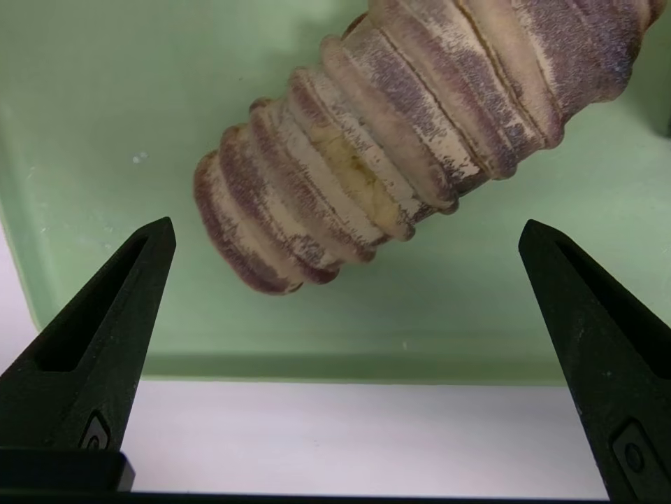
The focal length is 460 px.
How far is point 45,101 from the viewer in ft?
0.582

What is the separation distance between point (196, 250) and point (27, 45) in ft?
0.341

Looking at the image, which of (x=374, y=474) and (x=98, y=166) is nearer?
(x=98, y=166)

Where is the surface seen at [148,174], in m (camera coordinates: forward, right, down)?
(0.184, -0.078, -0.032)

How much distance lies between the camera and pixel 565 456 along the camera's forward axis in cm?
21.1

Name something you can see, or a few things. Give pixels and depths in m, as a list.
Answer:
- ridged brown-and-cream bread roll (401,132): 0.128 m

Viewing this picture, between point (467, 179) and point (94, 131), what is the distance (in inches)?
5.79

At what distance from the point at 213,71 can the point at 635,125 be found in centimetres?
15.1

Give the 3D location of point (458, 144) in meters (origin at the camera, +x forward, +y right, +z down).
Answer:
(0.131, 0.034, -0.030)

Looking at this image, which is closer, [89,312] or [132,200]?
[89,312]

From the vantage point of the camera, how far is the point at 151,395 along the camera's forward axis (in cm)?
22.5

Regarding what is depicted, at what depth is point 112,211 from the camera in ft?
0.626

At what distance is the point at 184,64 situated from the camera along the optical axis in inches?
6.62

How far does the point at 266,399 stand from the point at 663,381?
175 millimetres

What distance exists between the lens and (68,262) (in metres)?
0.202

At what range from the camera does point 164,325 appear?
0.682 feet

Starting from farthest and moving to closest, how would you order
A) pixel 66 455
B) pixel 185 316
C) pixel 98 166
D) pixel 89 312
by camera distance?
pixel 185 316 > pixel 98 166 > pixel 89 312 > pixel 66 455

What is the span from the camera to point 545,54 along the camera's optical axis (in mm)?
121
